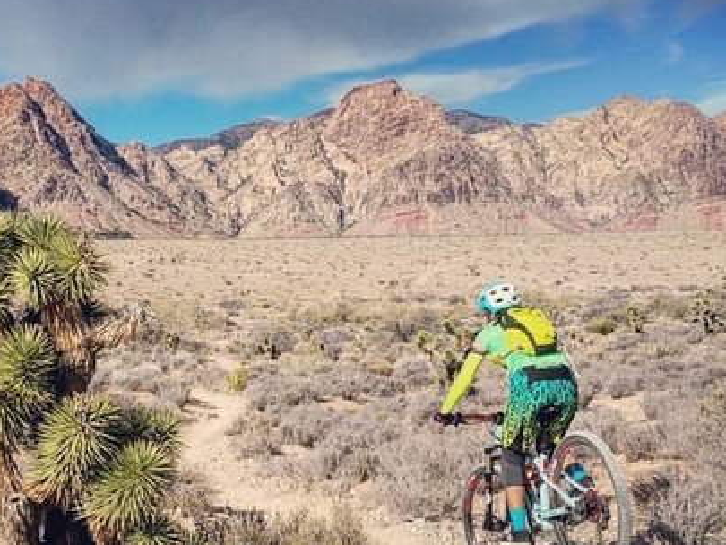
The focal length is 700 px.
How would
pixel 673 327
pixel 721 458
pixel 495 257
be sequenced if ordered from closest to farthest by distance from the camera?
pixel 721 458, pixel 673 327, pixel 495 257

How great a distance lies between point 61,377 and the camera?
5.29m

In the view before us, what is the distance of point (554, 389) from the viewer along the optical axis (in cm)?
559

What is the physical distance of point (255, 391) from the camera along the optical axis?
1658cm

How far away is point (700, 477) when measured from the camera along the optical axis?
25.5ft

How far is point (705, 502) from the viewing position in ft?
22.7

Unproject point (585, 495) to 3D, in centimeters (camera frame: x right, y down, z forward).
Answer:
(167, 172, 563)

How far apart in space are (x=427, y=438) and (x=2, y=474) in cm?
793

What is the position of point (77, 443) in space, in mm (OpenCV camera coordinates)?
(-2038, 1225, 4730)

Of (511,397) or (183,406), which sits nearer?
(511,397)

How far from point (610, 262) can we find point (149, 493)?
65.7m

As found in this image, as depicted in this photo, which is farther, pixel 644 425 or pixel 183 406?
pixel 183 406

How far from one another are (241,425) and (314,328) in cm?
1561

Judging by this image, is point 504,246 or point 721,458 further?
point 504,246

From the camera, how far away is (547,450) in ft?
19.5

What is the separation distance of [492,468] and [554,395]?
1.35 metres

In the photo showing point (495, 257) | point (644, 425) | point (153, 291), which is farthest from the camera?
point (495, 257)

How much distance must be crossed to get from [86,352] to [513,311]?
3.37 metres

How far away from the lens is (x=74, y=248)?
5.31 metres

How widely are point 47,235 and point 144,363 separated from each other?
51.1 ft

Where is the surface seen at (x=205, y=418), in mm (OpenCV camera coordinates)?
(-3482, 3221, 14990)

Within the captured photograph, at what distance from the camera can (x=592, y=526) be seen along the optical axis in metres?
7.96

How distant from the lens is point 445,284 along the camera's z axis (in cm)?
5359
